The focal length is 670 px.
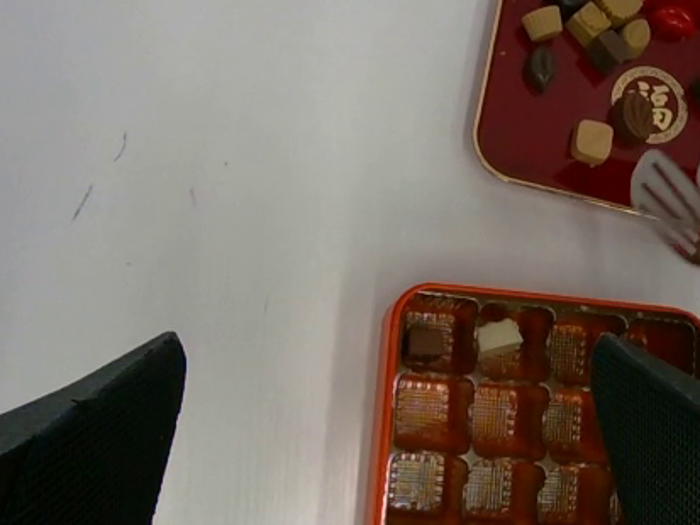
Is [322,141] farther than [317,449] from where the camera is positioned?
Yes

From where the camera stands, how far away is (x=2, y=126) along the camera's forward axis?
41.6 centimetres

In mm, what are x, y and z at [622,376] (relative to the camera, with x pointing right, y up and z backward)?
(53, -22, -125)

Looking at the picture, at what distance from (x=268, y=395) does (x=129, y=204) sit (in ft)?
0.467

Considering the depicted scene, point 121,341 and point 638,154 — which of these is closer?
point 121,341

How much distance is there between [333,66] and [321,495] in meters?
0.266

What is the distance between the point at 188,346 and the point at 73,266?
0.271 feet

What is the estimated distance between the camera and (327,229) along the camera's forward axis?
415 mm

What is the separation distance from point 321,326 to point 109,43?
0.221 meters

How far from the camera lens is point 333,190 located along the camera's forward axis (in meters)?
0.419

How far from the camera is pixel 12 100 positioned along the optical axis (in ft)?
1.373

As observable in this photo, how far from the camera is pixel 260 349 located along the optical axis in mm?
401

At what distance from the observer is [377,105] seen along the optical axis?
1.408 feet

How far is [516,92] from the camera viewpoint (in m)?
0.434

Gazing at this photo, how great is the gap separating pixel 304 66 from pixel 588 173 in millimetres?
198

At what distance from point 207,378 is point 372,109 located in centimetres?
19.6

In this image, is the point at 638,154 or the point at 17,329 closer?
the point at 17,329

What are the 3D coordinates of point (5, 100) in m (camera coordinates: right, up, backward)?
(-0.207, 0.098, -0.418)

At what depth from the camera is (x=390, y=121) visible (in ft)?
1.404

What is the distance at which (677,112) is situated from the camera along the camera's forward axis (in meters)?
0.440

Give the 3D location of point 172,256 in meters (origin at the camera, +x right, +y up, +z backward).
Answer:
(-0.106, 0.003, -0.407)
